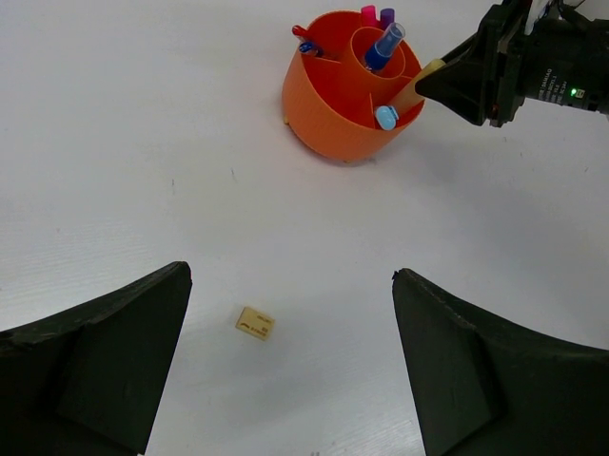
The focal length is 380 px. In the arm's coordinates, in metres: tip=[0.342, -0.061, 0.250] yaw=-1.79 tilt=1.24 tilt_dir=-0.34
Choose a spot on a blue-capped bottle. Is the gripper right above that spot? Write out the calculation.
Blue-capped bottle: at (377, 57)
Going straight down, the gripper lands at: (215, 325)
Offset right in the image: about 0.114 m
Offset up in the image: about 0.241 m
Image right, in the arm's axes = (cos(yaw), sin(yaw)) = (cos(-1.79), sin(-1.79)) = (-0.217, -0.976)
Image up, in the arm's axes = (-sin(yaw), cos(yaw)) = (0.976, -0.217)
Move = offset right * image right + offset up * image up = 0.114 * (-0.217, -0.976) + 0.241 * (0.976, -0.217) = (0.210, -0.164) m
Target = tip + move = (0.342, -0.061) + (0.210, -0.164) = (0.552, -0.225) m
Distance to move = sqrt(0.210^2 + (-0.164)^2) = 0.266 m
Lined up (within 0.02 m)? 0.266 >= 0.02, so no
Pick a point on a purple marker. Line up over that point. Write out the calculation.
Purple marker: at (387, 14)
Going straight down, the gripper lands at: (215, 325)
Offset right in the image: about 0.140 m
Offset up in the image: about 0.320 m
Image right, in the arm's axes = (cos(yaw), sin(yaw)) = (cos(-1.79), sin(-1.79)) = (-0.217, -0.976)
Image up, in the arm's axes = (-sin(yaw), cos(yaw)) = (0.976, -0.217)
Move = offset right * image right + offset up * image up = 0.140 * (-0.217, -0.976) + 0.320 * (0.976, -0.217) = (0.282, -0.206) m
Target = tip + move = (0.342, -0.061) + (0.282, -0.206) = (0.624, -0.267) m
Distance to move = sqrt(0.282^2 + (-0.206)^2) = 0.349 m
Lined up before moving (within 0.02 m)? 0.349 >= 0.02, so no
